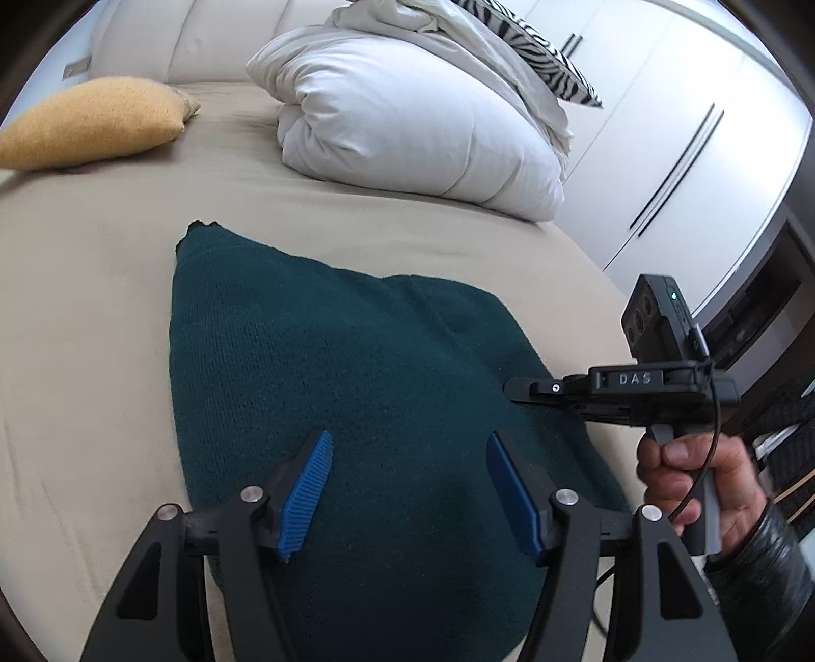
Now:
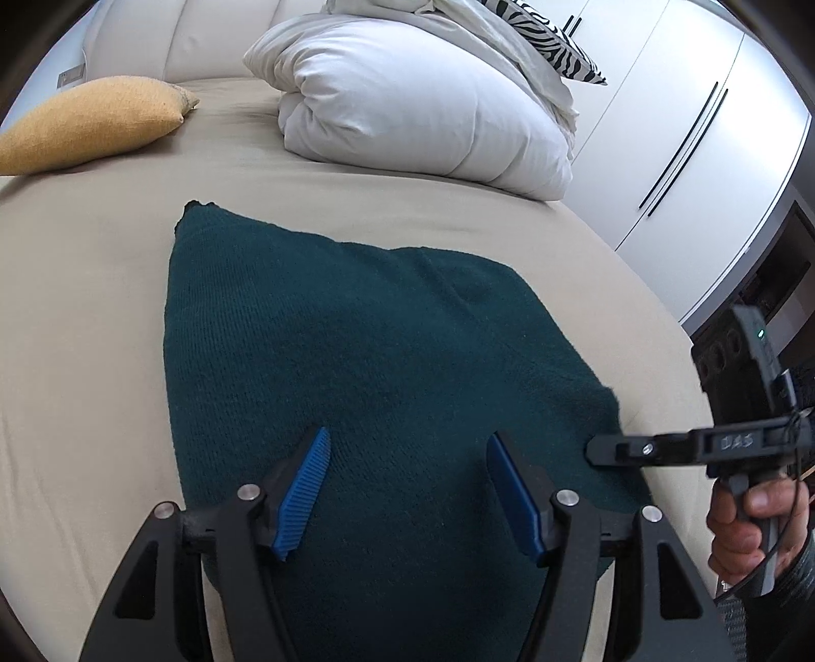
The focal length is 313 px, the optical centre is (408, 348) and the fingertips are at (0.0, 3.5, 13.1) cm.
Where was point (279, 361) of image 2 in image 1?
[285, 372]
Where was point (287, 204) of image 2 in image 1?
[285, 224]
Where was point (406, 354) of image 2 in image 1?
[400, 372]
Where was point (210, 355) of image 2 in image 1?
[219, 366]
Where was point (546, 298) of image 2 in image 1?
[526, 326]
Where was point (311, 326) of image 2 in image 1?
[315, 342]
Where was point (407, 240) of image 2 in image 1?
[399, 266]
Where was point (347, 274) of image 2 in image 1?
[343, 300]
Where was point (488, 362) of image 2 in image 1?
[473, 384]
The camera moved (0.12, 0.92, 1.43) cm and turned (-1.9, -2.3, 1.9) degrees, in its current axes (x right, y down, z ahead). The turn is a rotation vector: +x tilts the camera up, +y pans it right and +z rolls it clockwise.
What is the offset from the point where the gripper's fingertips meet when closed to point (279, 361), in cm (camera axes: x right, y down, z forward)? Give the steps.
In image 1: (285, 372)
Lens distortion: too large to triangulate
Estimated depth ≈ 13.2 cm
Right of the camera ≈ -5.8 cm
Down from the camera ≈ 0.6 cm
From the fingertips = (right, down, depth) - fingertips = (-5.8, 0.6, 13.2) - (0.0, 3.5, 13.1) = (-5.8, -2.9, 0.1) cm
Between the fingers? no
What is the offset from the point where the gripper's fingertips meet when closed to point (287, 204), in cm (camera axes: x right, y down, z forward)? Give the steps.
In image 1: (285, 224)
Lens distortion: too large to triangulate
Estimated depth ≈ 26.0 cm
Right of the camera ≈ -11.6 cm
Down from the camera ≈ -13.7 cm
From the fingertips = (right, down, depth) - fingertips = (-11.6, -13.7, 26.0) - (0.0, 3.5, 13.1) = (-11.6, -17.2, 12.9) cm
Between the fingers? no
